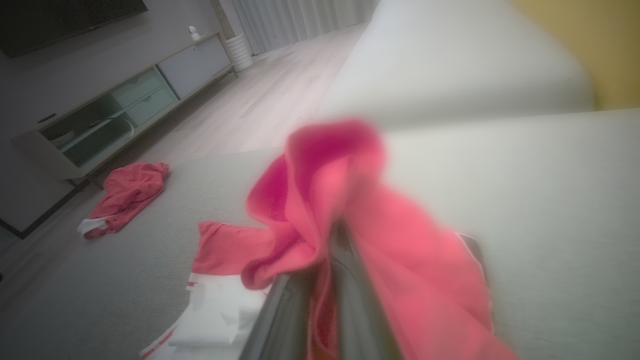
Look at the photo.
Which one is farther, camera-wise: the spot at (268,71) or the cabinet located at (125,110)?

the spot at (268,71)

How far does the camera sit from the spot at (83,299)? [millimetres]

around 319mm

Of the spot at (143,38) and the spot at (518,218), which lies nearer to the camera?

the spot at (518,218)

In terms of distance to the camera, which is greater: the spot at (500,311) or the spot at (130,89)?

the spot at (130,89)

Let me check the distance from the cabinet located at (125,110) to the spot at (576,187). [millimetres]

around 2430mm

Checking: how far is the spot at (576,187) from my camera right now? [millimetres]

around 204mm

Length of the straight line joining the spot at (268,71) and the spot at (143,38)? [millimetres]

around 1176mm

